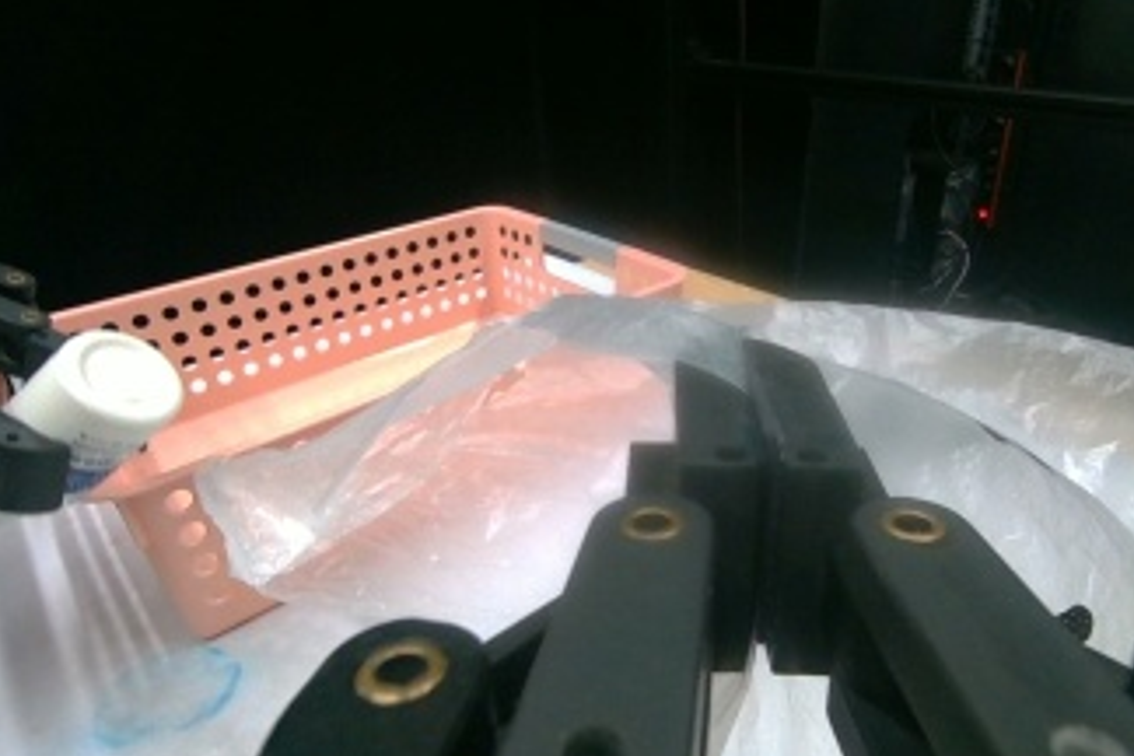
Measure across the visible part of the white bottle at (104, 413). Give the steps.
True size: about 3.0 cm
Edge pixels: (56, 355), (134, 449)
Size in pixels = sqrt((134 - 56)^2 + (449 - 355)^2) = 122 px
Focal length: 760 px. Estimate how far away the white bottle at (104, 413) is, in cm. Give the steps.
Depth = focal length * true size / size in pixels = 760 * 3.0 / 122 = 18.7 cm
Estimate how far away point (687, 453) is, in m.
0.085
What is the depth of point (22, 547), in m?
0.359
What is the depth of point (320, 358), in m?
0.495
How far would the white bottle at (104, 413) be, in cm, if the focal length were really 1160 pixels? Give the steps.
Depth = focal length * true size / size in pixels = 1160 * 3.0 / 122 = 28.5 cm
